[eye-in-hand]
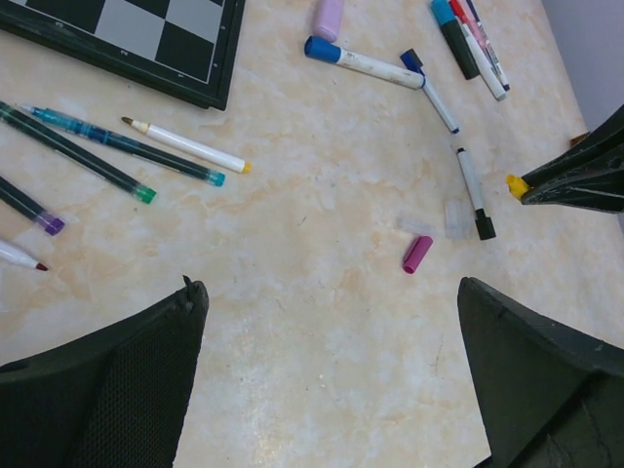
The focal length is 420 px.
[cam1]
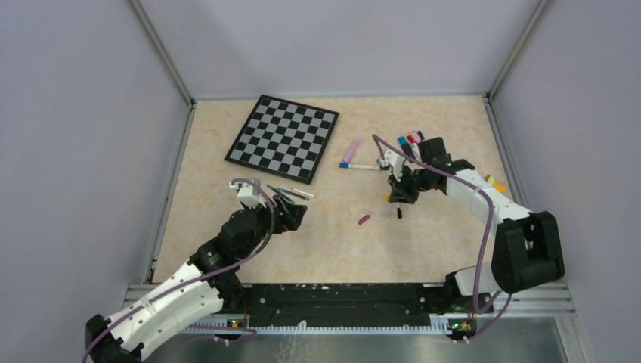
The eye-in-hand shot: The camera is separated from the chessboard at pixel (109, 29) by 269 millimeters.
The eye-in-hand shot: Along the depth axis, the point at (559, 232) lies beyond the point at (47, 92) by 275 millimeters.
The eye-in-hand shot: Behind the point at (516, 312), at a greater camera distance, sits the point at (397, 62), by 344 millimeters.
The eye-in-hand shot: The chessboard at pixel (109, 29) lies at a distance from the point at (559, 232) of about 539 millimeters.
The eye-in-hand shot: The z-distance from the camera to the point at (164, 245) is 272 millimeters.
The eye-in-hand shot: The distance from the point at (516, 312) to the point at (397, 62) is 402 millimeters.
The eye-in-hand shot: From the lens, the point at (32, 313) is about 228 millimeters away.
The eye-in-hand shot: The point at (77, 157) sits 254 millimeters from the camera.
